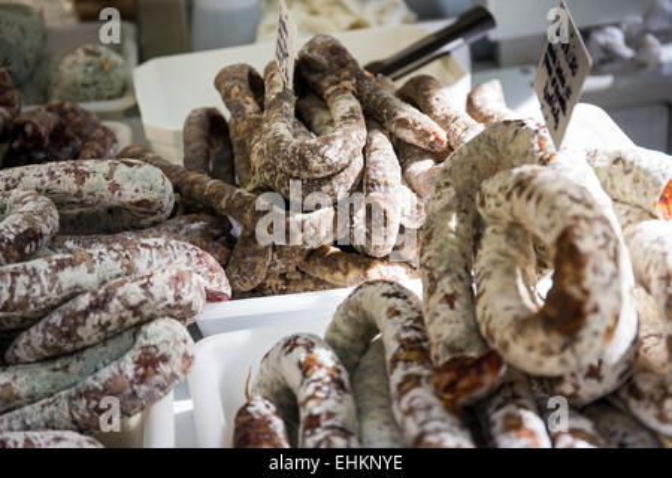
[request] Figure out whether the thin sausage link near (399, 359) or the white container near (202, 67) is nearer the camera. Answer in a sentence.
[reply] Weighing the white container near (202, 67) against the thin sausage link near (399, 359) for camera distance, the nearer is the thin sausage link.
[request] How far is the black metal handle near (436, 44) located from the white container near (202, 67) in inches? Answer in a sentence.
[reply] The real-world distance between the black metal handle near (436, 44) and the white container near (202, 67) is approximately 10.8 in.
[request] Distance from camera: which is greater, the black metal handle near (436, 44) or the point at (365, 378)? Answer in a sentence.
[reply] Comparing the point at (365, 378) and the black metal handle near (436, 44), the more distant object is the black metal handle near (436, 44).
